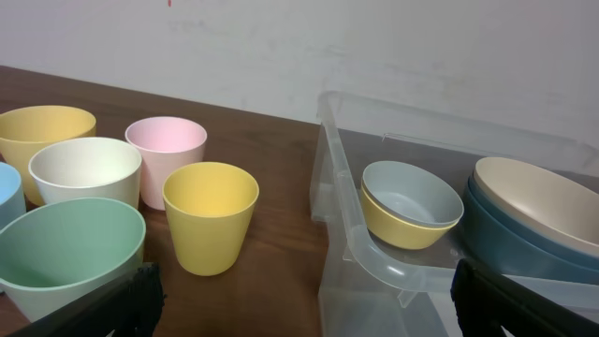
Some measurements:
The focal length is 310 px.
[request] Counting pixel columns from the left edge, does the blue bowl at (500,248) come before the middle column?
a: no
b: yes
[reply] a
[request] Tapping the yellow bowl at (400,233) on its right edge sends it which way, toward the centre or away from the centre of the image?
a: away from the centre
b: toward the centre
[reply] b
